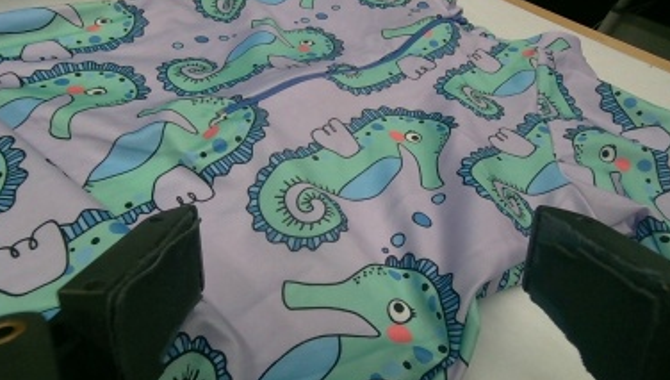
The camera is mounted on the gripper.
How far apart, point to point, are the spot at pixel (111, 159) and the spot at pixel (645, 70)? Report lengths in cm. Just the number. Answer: 39.0
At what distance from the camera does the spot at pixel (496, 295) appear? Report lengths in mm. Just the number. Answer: 148
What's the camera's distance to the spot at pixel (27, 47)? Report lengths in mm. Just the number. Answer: 202
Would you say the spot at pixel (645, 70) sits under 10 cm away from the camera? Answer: No.
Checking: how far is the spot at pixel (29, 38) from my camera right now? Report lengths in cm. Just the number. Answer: 20.6
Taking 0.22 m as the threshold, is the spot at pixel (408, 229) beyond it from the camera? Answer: No.
